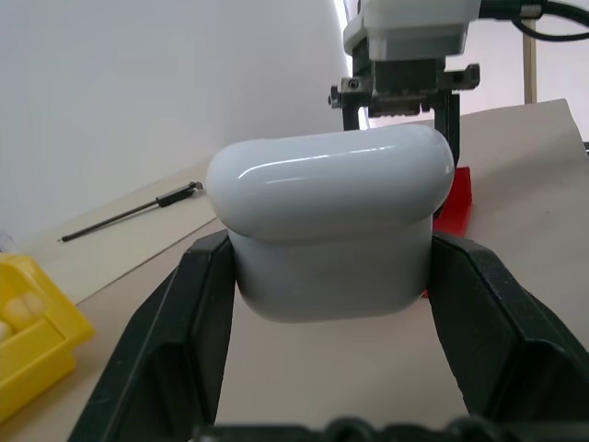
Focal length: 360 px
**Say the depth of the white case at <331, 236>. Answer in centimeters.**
8.1

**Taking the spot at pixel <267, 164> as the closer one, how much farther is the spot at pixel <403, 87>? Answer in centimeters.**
10.9

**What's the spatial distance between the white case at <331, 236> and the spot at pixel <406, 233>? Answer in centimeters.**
1.8

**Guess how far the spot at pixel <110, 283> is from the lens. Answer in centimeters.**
33.9

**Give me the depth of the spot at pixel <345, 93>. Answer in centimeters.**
20.9

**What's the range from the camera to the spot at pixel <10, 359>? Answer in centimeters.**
18.4

